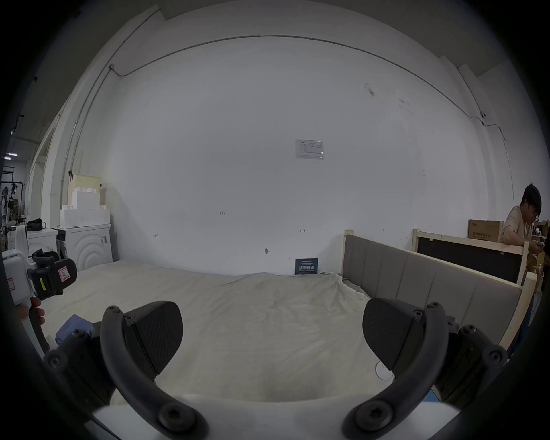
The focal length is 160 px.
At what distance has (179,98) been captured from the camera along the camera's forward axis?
1130mm

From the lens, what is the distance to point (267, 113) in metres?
1.173

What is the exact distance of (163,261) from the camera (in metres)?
1.199

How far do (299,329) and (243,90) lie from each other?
176.6 cm

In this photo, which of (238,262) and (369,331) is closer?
(369,331)

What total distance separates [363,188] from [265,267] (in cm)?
103.8

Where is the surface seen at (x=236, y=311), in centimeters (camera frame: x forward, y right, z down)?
(66.4, -17.8, 42.2)

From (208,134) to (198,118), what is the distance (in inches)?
8.74

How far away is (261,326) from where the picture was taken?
0.570 meters

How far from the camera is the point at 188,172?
46.52 inches

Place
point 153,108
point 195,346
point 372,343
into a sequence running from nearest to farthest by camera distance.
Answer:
point 372,343 < point 195,346 < point 153,108

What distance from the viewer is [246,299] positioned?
78.7 cm

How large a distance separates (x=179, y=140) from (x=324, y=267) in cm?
165.4

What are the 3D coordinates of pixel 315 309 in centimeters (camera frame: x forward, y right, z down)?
(67.9, 18.9, 41.7)

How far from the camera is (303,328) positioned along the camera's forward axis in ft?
1.796

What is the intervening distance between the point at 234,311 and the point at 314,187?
0.995 m

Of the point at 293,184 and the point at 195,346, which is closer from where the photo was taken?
the point at 195,346

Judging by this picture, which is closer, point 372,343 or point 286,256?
point 372,343

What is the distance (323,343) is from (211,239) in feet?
3.438

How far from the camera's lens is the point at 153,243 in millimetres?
1193

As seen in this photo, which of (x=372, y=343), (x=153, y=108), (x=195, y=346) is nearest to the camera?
(x=372, y=343)

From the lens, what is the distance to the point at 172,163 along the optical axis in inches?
46.18

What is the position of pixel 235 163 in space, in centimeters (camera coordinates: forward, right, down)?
(119.0, -31.3, -44.0)
